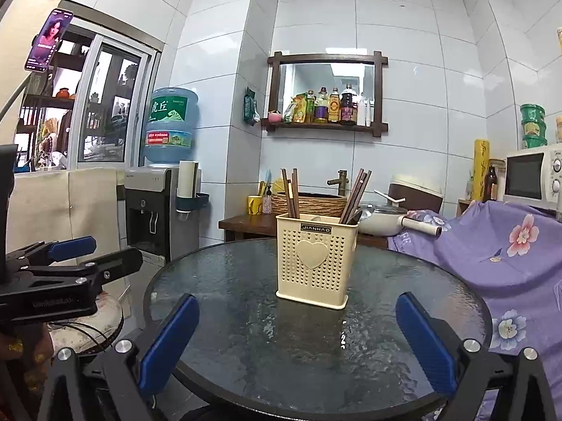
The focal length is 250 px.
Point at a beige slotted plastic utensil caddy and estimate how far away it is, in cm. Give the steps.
Location: (315, 248)
Edge pixels: (277, 256), (351, 265)
Apparent size = √((351 − 277)² + (265 − 256)²) = 75 px
Physical size ≈ 13.4 cm
Distance from the camera = focal length × physical size / apparent size = 250 × 13.4 / 75 = 44.7 cm
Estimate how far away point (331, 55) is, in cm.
127.4
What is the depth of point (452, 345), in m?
0.070
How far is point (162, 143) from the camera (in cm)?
99.8
